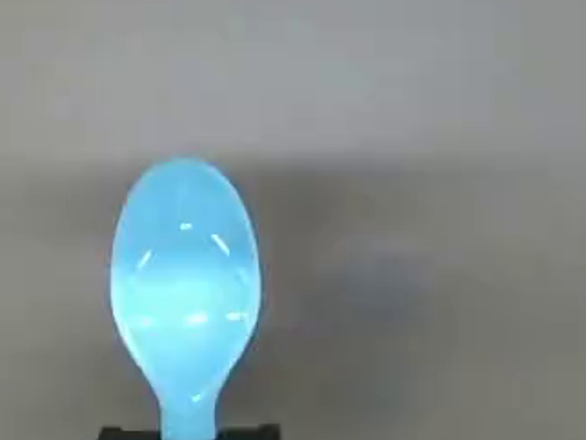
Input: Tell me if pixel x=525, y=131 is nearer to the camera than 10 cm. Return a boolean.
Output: false
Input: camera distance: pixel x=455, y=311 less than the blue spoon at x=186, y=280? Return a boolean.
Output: false
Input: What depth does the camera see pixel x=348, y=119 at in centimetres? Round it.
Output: around 30 cm
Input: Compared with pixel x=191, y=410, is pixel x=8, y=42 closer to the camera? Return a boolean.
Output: false
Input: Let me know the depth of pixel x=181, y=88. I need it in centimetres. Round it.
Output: around 29 cm
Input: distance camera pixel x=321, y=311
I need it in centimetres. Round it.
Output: around 31 cm
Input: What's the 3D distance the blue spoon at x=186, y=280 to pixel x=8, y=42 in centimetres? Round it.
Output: around 19 cm
